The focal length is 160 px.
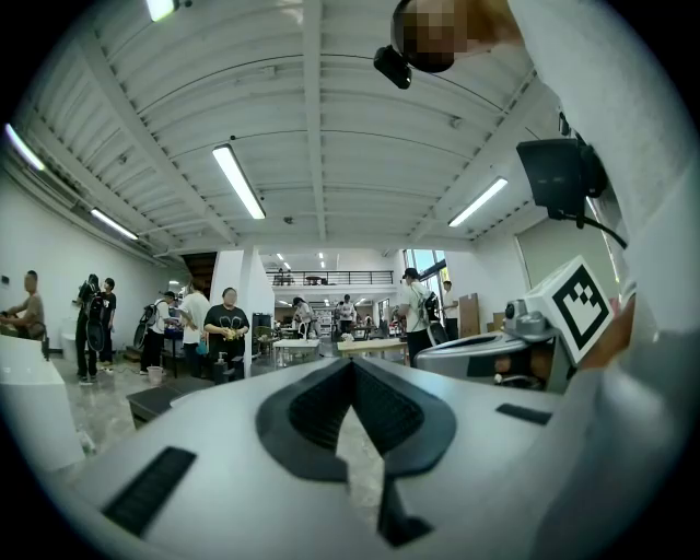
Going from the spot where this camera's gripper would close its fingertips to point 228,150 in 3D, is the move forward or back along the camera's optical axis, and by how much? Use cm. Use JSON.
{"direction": "forward", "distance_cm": 81.2}

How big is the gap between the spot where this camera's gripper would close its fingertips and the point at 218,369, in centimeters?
96.4

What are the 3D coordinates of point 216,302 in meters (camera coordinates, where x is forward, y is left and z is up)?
(2.495, 2.445, -0.428)

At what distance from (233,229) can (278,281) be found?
1634 millimetres

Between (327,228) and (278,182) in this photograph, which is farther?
(327,228)

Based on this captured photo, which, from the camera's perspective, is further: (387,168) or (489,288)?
(489,288)

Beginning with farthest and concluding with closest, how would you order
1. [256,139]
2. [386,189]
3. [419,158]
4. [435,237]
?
[435,237], [386,189], [419,158], [256,139]

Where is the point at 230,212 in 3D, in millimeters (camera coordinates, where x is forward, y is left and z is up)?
(2075, 1824, 1004)

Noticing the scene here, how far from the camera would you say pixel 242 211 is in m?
2.10

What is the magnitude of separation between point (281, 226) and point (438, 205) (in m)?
2.49

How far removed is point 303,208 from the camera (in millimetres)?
2196

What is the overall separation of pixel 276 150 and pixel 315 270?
8.918 ft

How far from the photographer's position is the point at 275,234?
2779 millimetres

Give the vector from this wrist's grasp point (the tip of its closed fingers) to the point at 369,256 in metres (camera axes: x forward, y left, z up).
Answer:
(3.776, -0.428, 0.589)

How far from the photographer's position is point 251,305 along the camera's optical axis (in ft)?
8.58

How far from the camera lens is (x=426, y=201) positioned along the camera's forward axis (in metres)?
2.09

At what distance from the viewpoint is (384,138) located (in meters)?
1.23

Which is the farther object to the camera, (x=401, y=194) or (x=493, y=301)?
(x=493, y=301)

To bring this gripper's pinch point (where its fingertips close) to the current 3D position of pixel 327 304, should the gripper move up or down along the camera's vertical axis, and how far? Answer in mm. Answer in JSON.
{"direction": "down", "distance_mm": 535}

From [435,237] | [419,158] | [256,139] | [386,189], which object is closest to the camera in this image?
[256,139]

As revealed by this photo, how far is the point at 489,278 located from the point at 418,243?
1.74m

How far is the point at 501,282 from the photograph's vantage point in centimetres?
259.7

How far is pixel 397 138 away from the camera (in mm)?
1222

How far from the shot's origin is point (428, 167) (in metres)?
1.53

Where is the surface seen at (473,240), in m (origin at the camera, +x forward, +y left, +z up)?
(3.201, -2.774, 0.884)

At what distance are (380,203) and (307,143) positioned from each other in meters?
1.24

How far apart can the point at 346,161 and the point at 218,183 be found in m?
1.55
